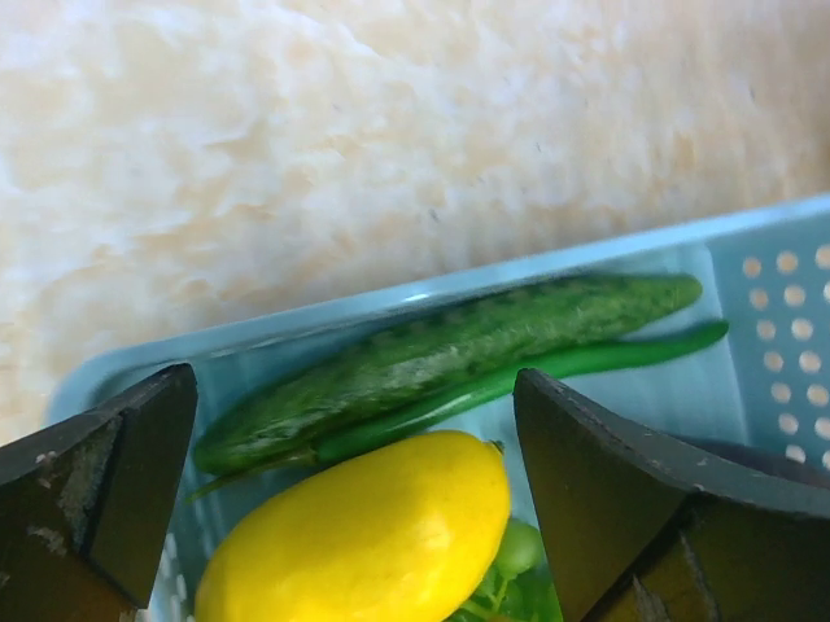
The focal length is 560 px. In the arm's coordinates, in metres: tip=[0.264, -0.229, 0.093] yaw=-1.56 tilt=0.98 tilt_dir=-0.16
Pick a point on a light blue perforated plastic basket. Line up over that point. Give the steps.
Light blue perforated plastic basket: pixel (796, 288)
Where the gripper would land: (315, 378)
Gap right in the picture ≈ 0.206 m
Gap up in the picture ≈ 0.038 m
Picture right, in the arm's axes = (cos(yaw), sin(yaw)) = (cos(-1.56), sin(-1.56)) = (0.011, -1.000)
Picture up, in the arm's axes = (-sin(yaw), cos(yaw)) = (1.000, 0.011)
Move = gap right × picture right + gap up × picture up = 0.206 × (0.011, -1.000) + 0.038 × (1.000, 0.011) = (0.040, -0.206) m
Goal = tip + move = (0.264, -0.229) + (0.040, -0.206) = (0.304, -0.435) m
Length of the move = √(0.040² + (-0.206)²) = 0.210 m
Already lined up (within 0.02 m)? 0.210 ≥ 0.02, so no
